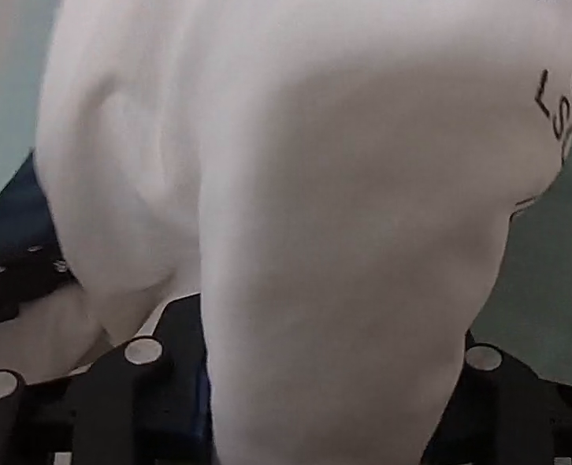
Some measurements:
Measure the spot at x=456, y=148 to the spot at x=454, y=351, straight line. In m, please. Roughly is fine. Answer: 0.03 m
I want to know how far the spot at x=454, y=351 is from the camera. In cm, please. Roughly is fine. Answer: 7 cm
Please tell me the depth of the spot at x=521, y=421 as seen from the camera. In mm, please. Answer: 65 mm
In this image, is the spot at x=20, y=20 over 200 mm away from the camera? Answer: yes
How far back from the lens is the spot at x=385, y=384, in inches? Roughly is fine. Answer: 3 in
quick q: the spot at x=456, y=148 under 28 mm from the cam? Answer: no
